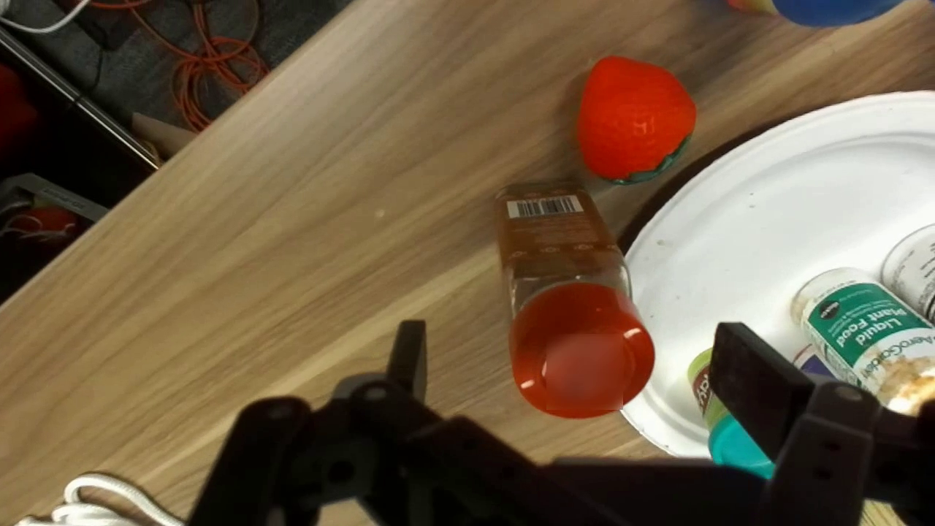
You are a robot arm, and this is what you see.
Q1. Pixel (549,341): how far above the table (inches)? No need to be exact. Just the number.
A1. 4

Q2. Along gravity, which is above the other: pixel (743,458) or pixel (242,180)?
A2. pixel (743,458)

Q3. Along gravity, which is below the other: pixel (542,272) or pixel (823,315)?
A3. pixel (823,315)

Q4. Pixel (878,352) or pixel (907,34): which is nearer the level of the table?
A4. pixel (907,34)

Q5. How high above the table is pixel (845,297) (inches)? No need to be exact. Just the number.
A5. 1

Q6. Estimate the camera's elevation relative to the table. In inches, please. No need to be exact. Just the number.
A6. 9

